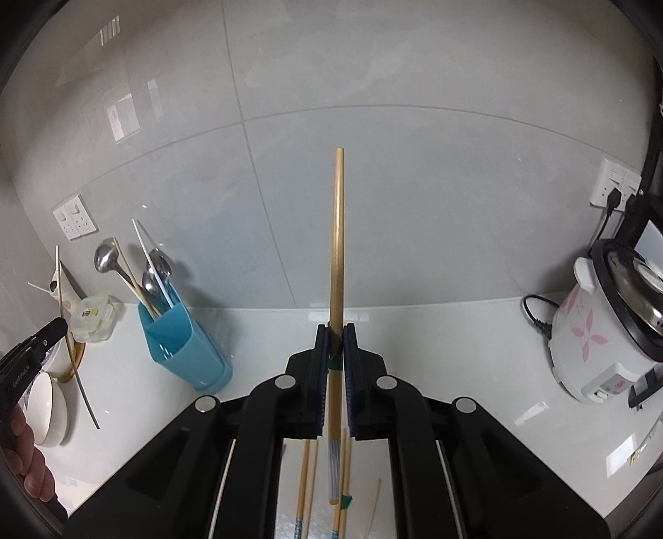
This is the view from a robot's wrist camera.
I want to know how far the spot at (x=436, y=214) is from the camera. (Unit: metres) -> 0.315 metres
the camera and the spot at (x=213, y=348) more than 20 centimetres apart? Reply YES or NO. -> YES
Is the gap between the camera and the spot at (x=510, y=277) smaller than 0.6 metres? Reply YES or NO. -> YES
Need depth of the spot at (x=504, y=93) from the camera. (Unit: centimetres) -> 18.5 centimetres
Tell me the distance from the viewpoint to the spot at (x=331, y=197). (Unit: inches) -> 12.0 inches
